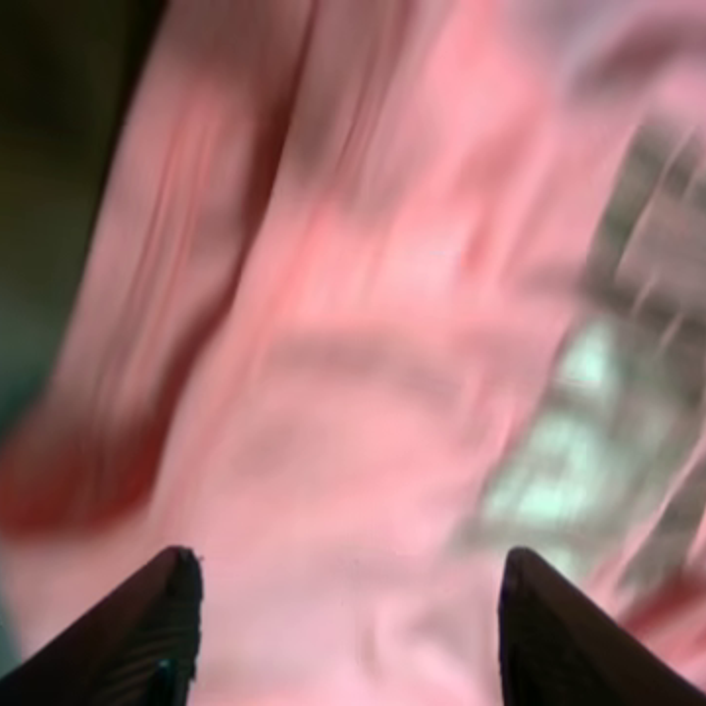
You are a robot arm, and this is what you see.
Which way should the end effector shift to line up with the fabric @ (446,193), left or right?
Right

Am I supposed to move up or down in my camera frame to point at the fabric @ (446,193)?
Up

